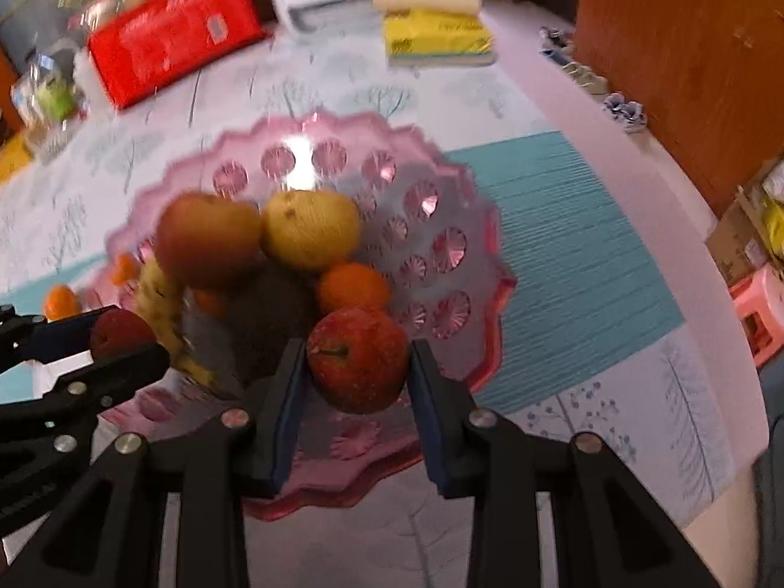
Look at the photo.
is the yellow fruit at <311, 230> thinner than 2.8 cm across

no

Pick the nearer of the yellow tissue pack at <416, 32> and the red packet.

the yellow tissue pack

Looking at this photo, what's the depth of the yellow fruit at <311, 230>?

about 20.9 cm

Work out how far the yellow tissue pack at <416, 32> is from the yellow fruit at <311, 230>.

about 32.4 cm

